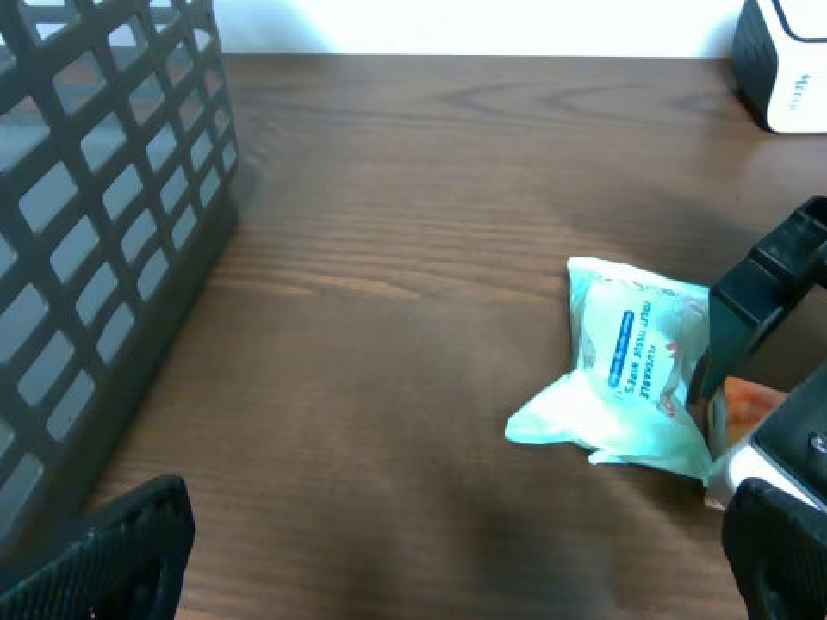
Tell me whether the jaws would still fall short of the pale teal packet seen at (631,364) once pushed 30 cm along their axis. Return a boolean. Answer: False
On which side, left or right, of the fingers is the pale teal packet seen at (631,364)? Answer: Right.
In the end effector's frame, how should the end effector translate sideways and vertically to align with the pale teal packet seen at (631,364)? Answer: Right by 7.4 cm and down by 5.0 cm.
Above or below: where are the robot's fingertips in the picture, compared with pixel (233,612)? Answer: Above.
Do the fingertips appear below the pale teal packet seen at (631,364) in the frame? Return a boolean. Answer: True.
